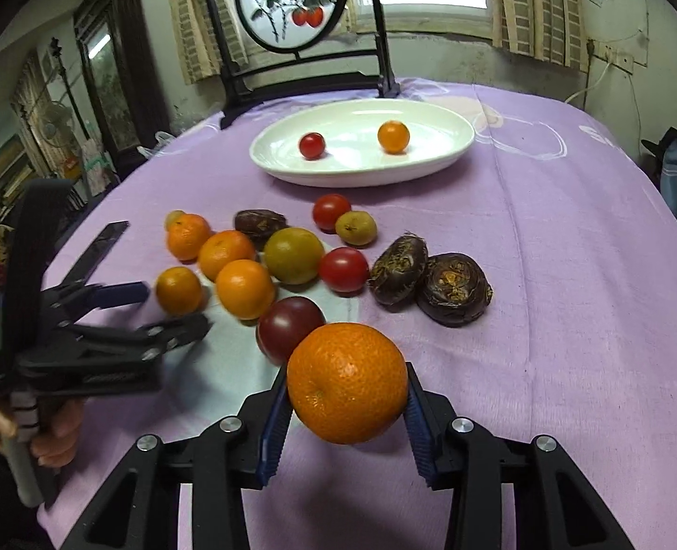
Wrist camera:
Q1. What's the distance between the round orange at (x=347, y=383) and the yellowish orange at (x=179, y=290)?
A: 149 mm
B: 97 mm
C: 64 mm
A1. A

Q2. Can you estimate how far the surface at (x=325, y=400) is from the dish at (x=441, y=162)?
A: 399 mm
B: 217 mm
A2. B

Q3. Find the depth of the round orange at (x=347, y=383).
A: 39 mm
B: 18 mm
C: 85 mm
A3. C

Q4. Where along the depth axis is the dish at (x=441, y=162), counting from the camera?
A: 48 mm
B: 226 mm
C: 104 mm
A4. B

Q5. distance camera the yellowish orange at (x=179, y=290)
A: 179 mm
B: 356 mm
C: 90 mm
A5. A

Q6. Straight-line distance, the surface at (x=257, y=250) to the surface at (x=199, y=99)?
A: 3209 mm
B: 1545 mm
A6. B

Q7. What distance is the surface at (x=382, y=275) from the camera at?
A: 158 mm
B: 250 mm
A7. A

